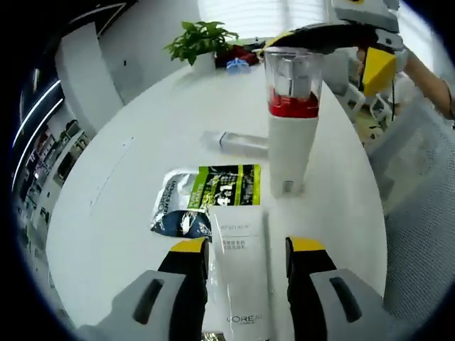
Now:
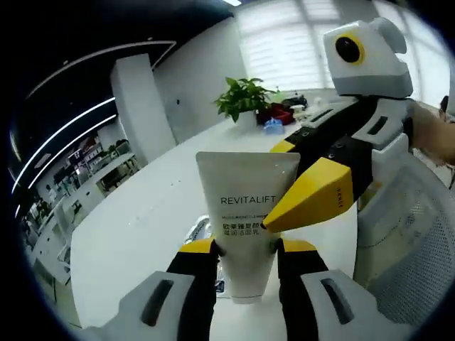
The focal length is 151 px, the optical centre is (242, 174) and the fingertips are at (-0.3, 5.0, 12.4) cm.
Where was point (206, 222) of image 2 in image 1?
[177, 180]
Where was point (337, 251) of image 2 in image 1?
[361, 193]
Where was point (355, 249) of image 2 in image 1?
[376, 188]
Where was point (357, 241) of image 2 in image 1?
[375, 177]
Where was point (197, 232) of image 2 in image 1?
[168, 198]
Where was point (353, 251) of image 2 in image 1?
[375, 192]
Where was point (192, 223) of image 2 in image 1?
[158, 188]
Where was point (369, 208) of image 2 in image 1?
[382, 141]
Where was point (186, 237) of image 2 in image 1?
[155, 208]
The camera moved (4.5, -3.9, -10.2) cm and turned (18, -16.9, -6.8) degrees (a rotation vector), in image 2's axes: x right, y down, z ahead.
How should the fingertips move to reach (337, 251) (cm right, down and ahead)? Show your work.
Match in image 1: (361, 193)
Lens distortion: too large to triangulate
Estimated depth ~ 19.6 cm
Right of the camera ~ 16.3 cm
Down from the camera ~ 13.3 cm
Offset = (right, down, depth) - fingertips = (16.3, 13.3, 19.6) - (-0.3, 5.0, 12.4) = (16.6, 8.3, 7.2) cm
Between the fingers? no
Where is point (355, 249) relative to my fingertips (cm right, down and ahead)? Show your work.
Match in image 1: (376, 188)
Lens distortion: too large to triangulate
Estimated depth ~ 18.2 cm
Right of the camera ~ 19.7 cm
Down from the camera ~ 13.0 cm
Offset = (right, down, depth) - fingertips = (19.7, 13.0, 18.2) - (-0.3, 5.0, 12.4) = (20.0, 8.0, 5.8) cm
Between the fingers? no
